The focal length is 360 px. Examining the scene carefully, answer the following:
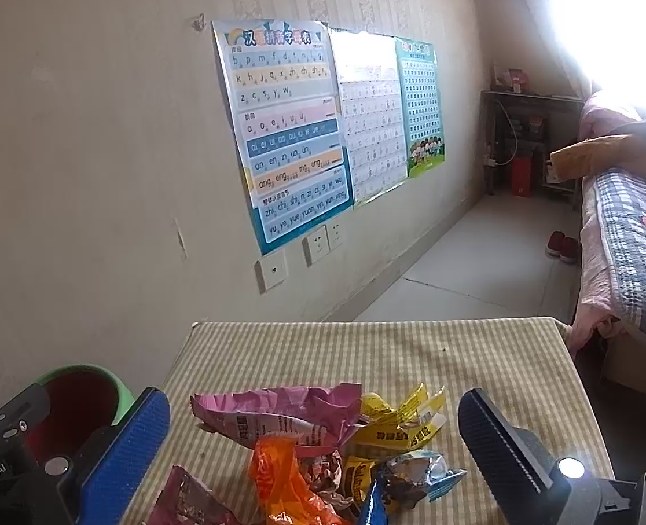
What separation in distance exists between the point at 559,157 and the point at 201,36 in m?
1.385

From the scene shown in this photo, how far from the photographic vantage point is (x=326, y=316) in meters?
1.146

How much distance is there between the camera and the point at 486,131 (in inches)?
84.21

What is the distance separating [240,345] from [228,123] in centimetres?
49.9

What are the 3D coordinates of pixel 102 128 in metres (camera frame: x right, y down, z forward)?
(-0.392, -0.252, 0.520)

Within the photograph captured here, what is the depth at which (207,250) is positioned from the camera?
0.760 metres

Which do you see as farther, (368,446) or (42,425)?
(42,425)

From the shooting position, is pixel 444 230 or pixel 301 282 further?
pixel 444 230

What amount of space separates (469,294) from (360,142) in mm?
703

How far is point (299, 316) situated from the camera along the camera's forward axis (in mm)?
1043

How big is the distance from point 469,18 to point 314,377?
2.319 meters

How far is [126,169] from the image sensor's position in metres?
0.578

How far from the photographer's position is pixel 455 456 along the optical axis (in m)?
0.290

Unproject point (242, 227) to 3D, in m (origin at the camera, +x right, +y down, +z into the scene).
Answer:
(-0.188, -0.085, 0.825)

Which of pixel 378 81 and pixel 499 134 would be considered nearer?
pixel 378 81

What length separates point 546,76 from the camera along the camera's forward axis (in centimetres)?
193.8

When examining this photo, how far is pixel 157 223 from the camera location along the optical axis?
652 mm
